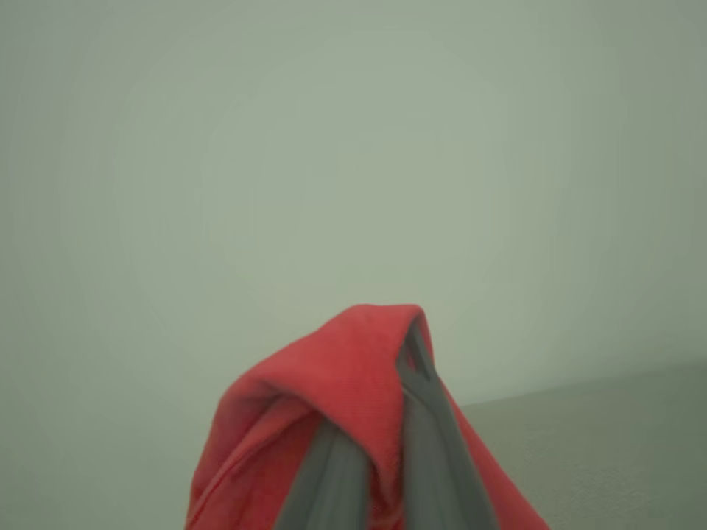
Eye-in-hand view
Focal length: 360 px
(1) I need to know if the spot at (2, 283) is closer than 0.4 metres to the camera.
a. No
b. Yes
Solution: a.
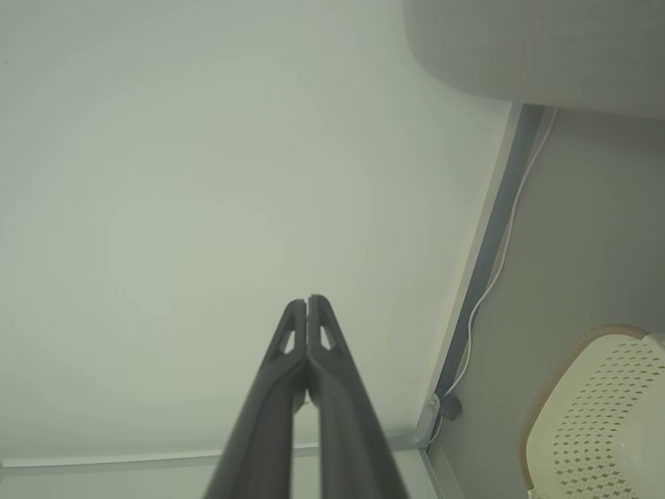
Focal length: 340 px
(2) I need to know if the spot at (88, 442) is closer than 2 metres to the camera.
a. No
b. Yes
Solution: b.
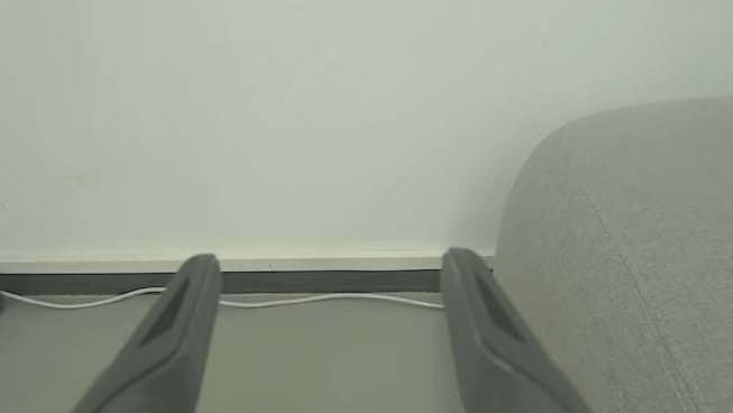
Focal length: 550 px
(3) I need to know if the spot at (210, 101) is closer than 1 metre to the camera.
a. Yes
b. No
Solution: a.
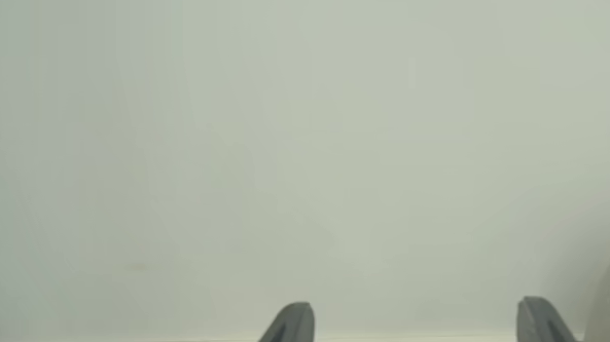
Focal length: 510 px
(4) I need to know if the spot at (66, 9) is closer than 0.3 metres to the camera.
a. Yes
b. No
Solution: b.
